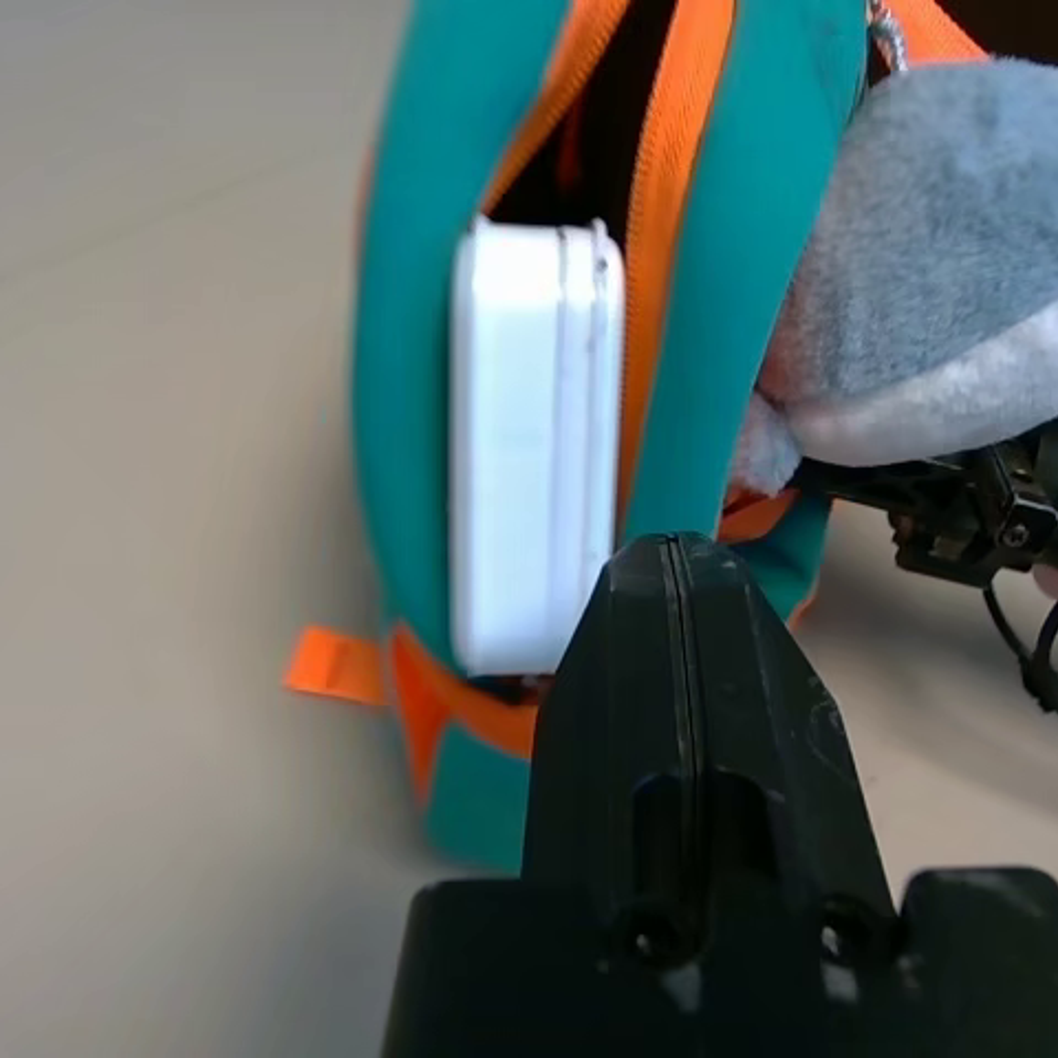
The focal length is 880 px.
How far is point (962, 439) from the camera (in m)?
0.176
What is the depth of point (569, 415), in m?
0.154
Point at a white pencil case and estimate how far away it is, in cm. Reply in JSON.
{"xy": [532, 444], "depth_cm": 15.4}
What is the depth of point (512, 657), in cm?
16.1
